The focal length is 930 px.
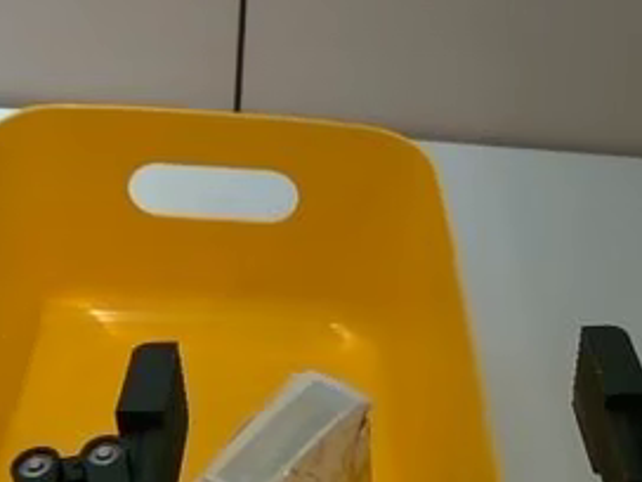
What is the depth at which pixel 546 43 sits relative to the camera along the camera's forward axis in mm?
603

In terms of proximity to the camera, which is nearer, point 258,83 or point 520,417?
point 520,417

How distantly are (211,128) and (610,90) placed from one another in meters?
0.323

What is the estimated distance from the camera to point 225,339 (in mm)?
491

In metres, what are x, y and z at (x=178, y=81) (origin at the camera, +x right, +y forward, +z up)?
(-0.095, 0.617, 0.106)

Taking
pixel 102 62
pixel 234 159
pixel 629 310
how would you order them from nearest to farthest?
pixel 234 159 → pixel 629 310 → pixel 102 62

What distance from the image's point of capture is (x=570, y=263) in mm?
579

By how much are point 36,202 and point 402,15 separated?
264 mm

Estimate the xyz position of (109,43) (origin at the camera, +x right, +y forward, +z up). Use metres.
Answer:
(-0.135, 0.594, 0.126)

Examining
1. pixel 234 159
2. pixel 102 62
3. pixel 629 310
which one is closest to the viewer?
pixel 234 159

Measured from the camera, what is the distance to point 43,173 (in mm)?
437

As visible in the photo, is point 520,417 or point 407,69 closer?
point 520,417

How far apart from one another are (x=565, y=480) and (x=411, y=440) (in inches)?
3.58

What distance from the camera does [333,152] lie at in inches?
17.60

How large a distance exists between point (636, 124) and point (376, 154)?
0.952 ft

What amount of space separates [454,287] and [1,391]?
0.212 metres

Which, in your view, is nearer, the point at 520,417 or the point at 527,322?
the point at 520,417

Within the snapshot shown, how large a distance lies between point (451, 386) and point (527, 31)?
0.314 meters

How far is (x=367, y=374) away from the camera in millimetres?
483

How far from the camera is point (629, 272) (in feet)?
1.902

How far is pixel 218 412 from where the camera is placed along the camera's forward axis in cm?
45.6

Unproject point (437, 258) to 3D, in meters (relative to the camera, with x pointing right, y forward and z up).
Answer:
(0.051, 0.406, -0.008)

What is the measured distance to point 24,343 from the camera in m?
0.459
